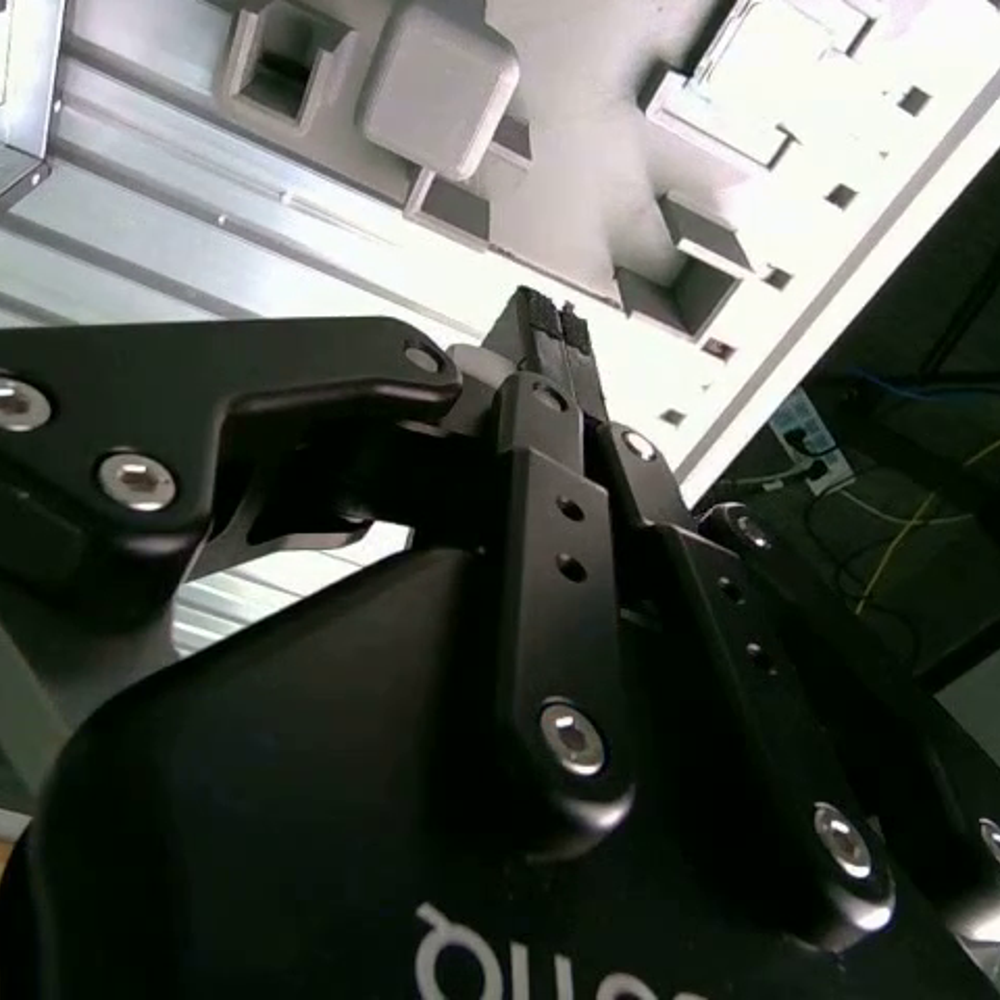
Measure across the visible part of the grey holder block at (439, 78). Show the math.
Actual span: about 2.9 cm
Opposite edges: (377, 50), (505, 109)
Span in the image = sqrt((505 - 377)^2 + (109 - 50)^2) = 141 px
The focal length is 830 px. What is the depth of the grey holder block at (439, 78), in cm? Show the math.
Depth = focal length * actual span / span in the image = 830 * 2.9 / 141 = 17.1 cm
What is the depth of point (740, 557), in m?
0.123
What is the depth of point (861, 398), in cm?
135.1
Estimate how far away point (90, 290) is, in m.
0.360
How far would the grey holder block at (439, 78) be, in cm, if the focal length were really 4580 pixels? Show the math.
Depth = focal length * actual span / span in the image = 4580 * 2.9 / 141 = 94.2 cm
